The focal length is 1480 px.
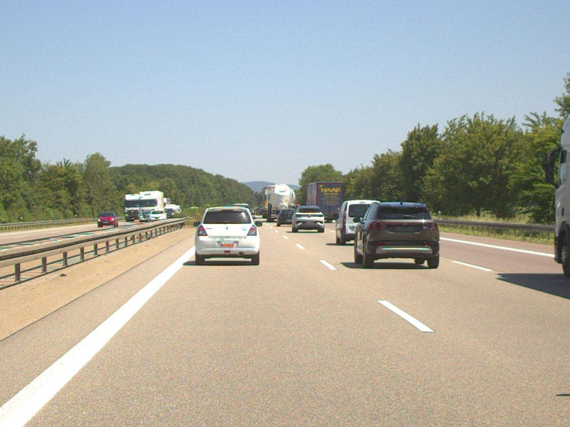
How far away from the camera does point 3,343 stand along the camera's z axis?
1624cm

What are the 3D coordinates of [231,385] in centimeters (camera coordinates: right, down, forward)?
(-46, 146, 1259)

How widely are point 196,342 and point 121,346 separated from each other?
1.02 metres

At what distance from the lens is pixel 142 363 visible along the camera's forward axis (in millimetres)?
14321

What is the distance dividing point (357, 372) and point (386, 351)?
2.05m

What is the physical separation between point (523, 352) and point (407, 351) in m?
1.21

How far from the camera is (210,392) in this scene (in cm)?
1214

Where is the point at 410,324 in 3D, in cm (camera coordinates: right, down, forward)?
(161, 142, 1903)

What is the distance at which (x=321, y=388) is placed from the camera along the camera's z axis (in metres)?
12.3

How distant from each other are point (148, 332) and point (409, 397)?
263 inches

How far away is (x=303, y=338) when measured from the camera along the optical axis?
1708 centimetres

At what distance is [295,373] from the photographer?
13.5 meters

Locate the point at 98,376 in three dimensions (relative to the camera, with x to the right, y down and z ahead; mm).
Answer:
(-1689, 1466, 13330)

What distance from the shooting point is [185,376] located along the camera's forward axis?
13.3m

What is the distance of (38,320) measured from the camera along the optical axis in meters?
19.4

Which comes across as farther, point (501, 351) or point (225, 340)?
point (225, 340)

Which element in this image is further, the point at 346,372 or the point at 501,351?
the point at 501,351

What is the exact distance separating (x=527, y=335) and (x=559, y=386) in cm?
493

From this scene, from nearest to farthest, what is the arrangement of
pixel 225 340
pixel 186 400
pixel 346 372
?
1. pixel 186 400
2. pixel 346 372
3. pixel 225 340

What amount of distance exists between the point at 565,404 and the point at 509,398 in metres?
0.46

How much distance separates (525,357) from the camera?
15.0 meters

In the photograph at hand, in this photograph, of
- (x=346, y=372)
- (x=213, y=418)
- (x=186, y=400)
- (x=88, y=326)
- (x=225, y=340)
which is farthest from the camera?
(x=88, y=326)

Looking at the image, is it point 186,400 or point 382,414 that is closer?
point 382,414
